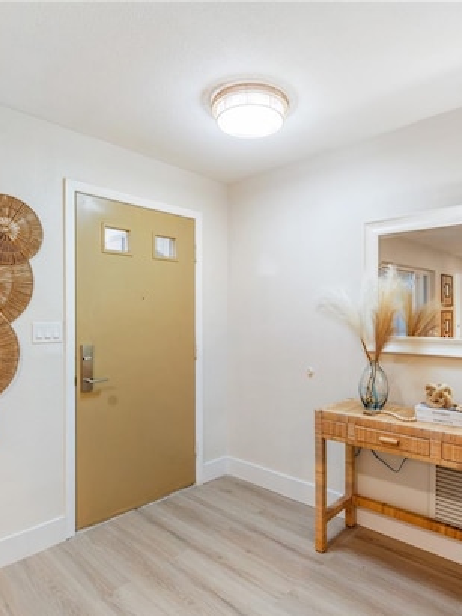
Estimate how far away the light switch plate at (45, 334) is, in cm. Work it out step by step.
Endpoints: (31, 332), (62, 332)
Real size ≈ 17.6 cm
Size in the image = 62 − 31 = 31 px
Focal length ≈ 400 px
Distance from the camera = focal length × real size ÷ size in the image = 400 × 17.6 ÷ 31 = 227.1 cm
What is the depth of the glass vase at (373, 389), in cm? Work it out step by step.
Endpoints: (373, 362), (373, 410)
Real size ≈ 27.3 cm
Size in the image = 410 − 362 = 48 px
Distance from the camera = focal length × real size ÷ size in the image = 400 × 27.3 ÷ 48 = 227.5 cm
